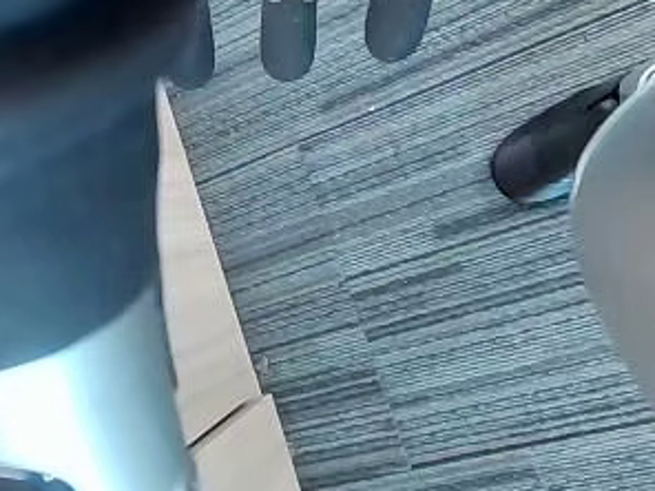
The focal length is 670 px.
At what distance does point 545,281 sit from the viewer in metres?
0.588

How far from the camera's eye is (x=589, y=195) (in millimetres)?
178

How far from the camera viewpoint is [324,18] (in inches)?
23.99

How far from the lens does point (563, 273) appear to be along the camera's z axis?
1.922ft

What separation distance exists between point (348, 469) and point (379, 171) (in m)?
0.277

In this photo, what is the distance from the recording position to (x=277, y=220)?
0.637 meters

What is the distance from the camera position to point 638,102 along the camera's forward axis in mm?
167

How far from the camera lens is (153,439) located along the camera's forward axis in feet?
0.193

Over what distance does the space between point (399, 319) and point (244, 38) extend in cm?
29.8

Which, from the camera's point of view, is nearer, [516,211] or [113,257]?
[113,257]

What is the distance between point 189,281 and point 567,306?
31.9cm

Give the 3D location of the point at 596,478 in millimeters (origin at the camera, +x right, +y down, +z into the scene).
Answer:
(211, 187, 594)

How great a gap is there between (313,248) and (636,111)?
474 mm

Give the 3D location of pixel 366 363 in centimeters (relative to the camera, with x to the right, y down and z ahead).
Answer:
(3.2, 10.7, 63.0)

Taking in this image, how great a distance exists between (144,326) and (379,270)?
1.858ft

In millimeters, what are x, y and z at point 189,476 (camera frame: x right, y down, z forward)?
(-13, 22, 63)

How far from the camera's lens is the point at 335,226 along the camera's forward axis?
2.052ft

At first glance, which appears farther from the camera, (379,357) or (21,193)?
(379,357)

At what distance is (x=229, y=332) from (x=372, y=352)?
0.134m

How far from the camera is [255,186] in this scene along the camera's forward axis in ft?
2.101
